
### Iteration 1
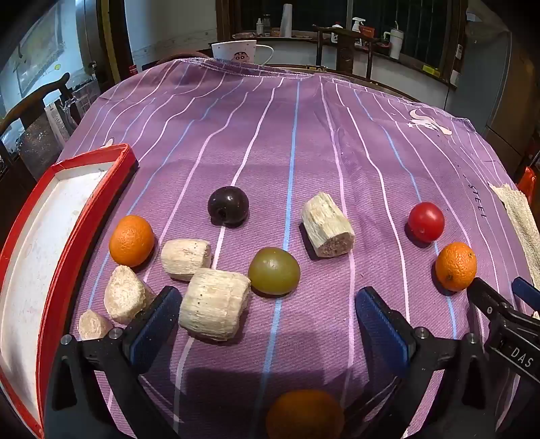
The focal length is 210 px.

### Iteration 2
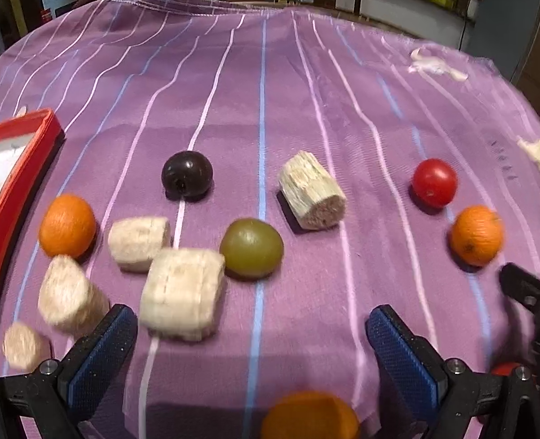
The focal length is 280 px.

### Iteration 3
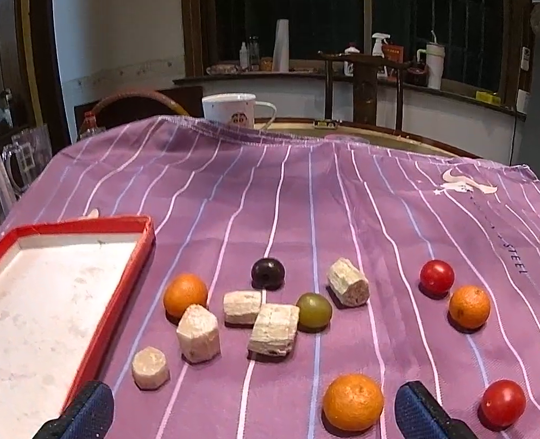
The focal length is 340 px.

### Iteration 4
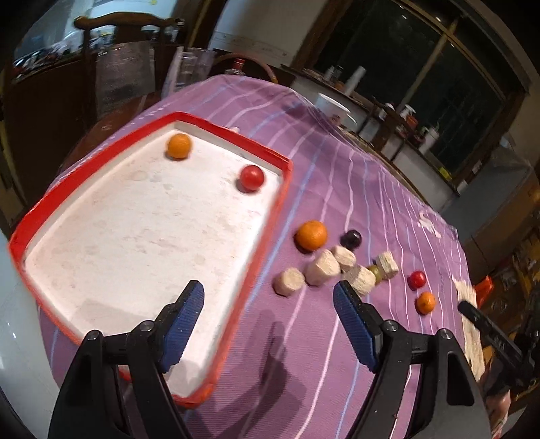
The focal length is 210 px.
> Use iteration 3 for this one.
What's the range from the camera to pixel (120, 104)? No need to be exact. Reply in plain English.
I'd estimate 168 cm.
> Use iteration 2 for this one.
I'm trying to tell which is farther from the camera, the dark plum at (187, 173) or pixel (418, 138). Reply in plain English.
Pixel (418, 138), by depth.
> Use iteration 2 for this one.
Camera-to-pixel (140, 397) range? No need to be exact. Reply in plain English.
The depth is 8 cm.
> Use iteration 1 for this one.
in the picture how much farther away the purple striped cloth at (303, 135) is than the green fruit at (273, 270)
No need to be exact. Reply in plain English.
Approximately 11 cm.
